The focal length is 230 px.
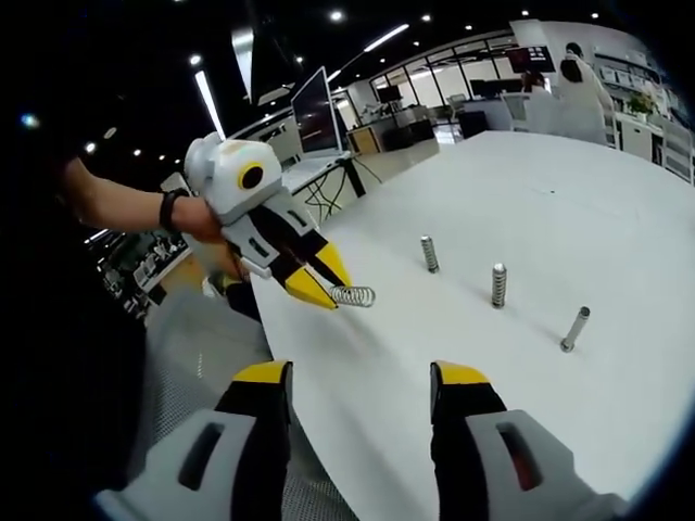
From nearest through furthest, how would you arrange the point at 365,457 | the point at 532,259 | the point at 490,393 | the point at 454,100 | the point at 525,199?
the point at 490,393, the point at 365,457, the point at 532,259, the point at 525,199, the point at 454,100

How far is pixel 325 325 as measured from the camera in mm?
319

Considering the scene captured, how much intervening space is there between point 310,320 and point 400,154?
175.35 inches

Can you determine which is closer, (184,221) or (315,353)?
(184,221)

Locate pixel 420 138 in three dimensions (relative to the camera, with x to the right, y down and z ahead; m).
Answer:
(1.417, -2.859, 4.490)

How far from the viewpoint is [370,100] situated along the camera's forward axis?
16.713 ft

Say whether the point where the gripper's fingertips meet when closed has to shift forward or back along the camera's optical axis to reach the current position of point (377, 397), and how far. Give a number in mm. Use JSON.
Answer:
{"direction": "forward", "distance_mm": 81}

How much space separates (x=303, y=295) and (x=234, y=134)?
663.1cm

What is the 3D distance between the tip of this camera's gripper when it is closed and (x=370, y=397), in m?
0.112

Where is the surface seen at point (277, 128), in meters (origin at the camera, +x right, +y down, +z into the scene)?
(-2.126, -3.622, 5.058)

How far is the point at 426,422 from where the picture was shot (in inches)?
6.56

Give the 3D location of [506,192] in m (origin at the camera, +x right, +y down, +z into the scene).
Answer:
(0.315, -0.154, 0.397)

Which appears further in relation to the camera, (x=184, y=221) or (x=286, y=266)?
(x=184, y=221)

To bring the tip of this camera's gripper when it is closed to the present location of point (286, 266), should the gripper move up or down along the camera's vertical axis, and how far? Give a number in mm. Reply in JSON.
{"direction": "up", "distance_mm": 61}

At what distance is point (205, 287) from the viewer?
109.6cm

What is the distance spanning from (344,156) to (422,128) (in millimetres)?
5082

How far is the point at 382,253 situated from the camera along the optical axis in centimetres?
40.1

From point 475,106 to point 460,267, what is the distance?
186.56 inches

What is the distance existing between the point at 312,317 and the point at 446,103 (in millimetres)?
6314

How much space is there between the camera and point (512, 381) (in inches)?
6.24

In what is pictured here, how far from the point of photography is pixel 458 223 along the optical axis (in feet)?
1.250

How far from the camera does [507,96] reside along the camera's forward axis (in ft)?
4.030

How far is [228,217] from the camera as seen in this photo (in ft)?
0.610

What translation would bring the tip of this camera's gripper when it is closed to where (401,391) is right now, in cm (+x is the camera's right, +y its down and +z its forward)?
(3.9, 6.4, 7.7)

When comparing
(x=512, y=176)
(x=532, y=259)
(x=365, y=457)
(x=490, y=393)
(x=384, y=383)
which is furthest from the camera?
(x=512, y=176)

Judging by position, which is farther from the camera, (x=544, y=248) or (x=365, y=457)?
(x=544, y=248)

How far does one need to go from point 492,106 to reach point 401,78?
292.1 centimetres
